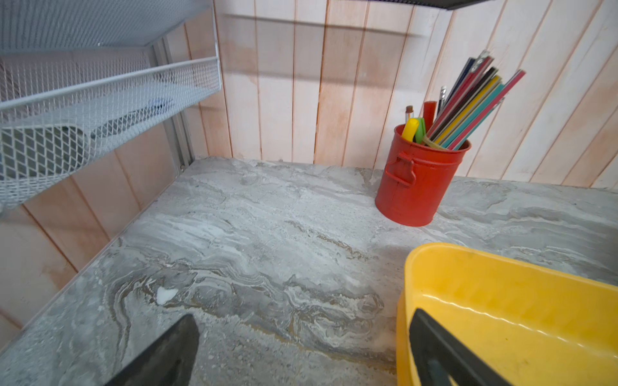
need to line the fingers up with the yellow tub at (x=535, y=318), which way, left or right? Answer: right
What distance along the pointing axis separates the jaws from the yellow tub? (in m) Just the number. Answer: 0.074
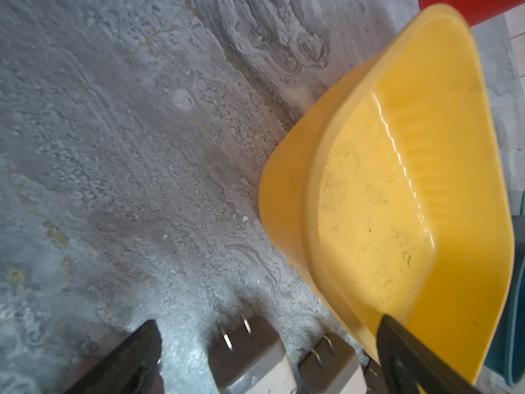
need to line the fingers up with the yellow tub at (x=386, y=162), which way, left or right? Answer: right
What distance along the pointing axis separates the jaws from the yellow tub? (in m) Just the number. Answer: 0.126
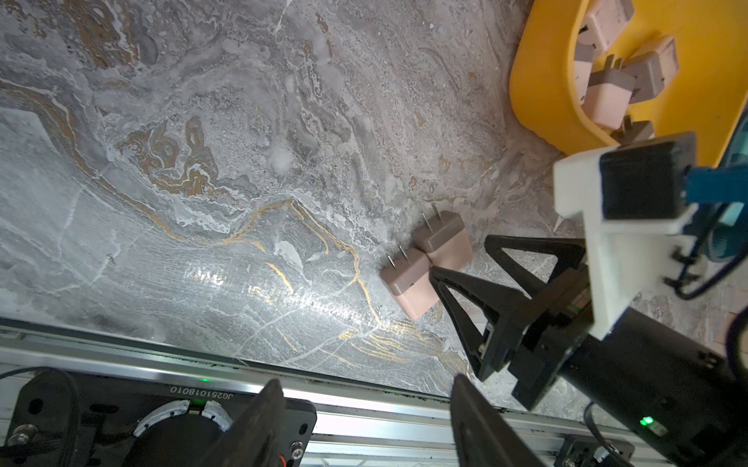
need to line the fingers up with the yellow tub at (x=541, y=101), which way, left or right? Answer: right
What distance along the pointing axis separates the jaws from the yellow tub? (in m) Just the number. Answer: 0.164
